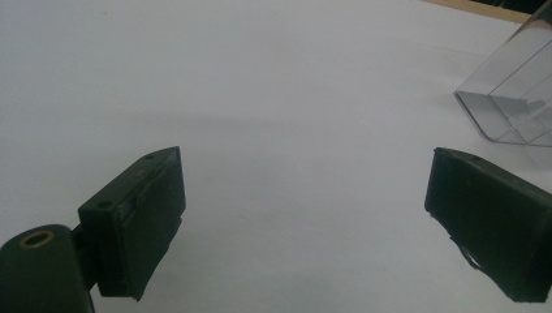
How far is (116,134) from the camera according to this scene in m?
0.136

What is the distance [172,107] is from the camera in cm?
15.5

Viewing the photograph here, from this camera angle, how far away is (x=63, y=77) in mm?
147

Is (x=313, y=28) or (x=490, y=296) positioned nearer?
(x=490, y=296)

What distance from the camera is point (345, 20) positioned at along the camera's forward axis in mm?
276

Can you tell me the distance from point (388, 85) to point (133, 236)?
0.719ft

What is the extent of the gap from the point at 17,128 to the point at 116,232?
0.107 metres

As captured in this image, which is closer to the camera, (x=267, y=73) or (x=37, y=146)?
(x=37, y=146)

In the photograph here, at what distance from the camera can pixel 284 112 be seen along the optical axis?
0.579 feet

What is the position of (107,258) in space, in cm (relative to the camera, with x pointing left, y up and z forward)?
(3.6, -2.2, 6.0)

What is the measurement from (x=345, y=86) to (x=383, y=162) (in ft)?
0.223

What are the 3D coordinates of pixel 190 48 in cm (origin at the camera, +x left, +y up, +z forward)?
(5.6, 7.2, 18.8)

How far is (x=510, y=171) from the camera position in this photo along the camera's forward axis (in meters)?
0.206

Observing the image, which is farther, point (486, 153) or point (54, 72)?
point (486, 153)

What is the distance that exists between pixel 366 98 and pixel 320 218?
0.111m

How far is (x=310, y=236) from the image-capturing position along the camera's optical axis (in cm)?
13.1

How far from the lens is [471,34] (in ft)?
1.175
